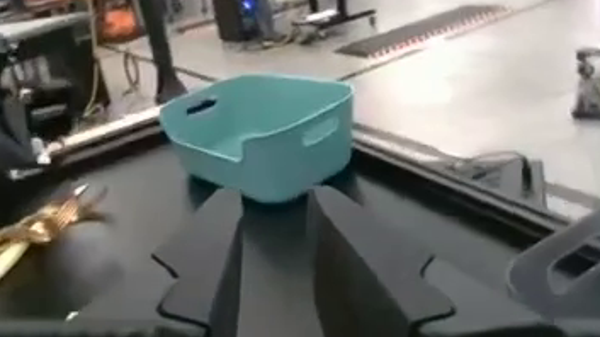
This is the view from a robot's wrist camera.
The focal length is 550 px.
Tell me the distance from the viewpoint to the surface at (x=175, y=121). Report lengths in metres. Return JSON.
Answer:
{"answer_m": 0.622}
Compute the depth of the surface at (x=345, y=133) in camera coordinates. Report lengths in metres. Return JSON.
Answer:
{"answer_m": 0.551}
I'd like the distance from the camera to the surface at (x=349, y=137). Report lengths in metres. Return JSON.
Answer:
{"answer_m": 0.556}
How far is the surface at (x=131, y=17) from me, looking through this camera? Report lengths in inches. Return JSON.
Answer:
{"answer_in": 202.0}
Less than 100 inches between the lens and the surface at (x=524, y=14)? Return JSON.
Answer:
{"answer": false}
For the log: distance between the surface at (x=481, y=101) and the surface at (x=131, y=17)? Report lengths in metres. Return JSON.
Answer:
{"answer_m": 3.414}
